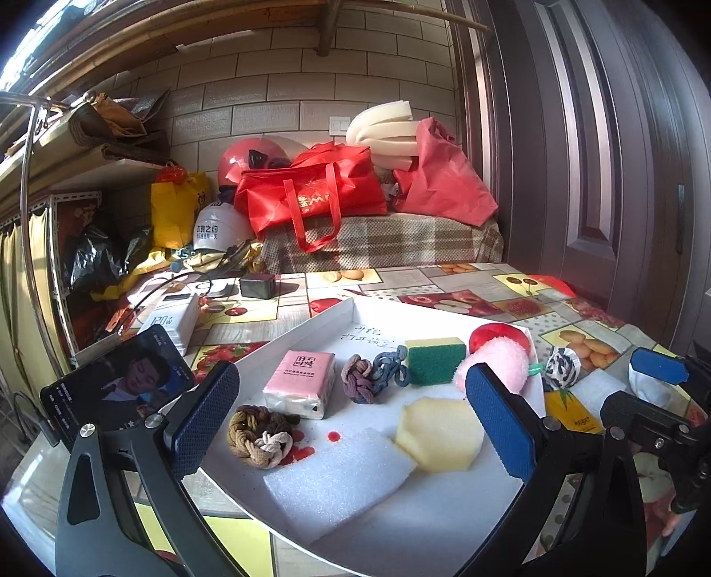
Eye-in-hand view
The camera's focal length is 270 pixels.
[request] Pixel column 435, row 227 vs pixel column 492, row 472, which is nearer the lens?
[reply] pixel column 492, row 472
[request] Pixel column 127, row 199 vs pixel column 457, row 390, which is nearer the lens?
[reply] pixel column 457, row 390
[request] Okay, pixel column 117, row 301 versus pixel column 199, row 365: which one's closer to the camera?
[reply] pixel column 199, row 365
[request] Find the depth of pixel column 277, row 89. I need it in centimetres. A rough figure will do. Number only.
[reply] 84
